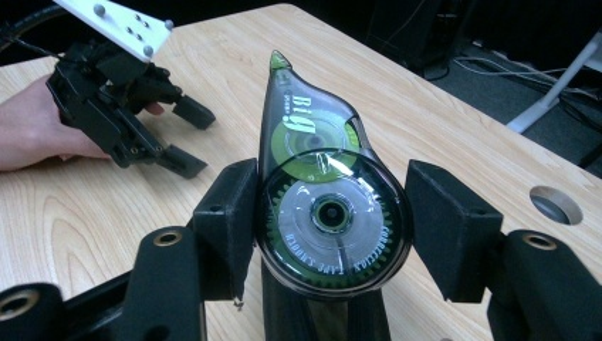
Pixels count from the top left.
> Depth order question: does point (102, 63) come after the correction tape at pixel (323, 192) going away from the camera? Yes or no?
yes
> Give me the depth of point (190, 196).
0.284m
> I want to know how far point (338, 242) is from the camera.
0.086m
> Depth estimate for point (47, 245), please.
0.241m
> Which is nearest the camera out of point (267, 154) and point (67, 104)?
point (267, 154)
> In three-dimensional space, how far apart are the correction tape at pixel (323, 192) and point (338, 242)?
0.015m
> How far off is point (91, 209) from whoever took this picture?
0.266m
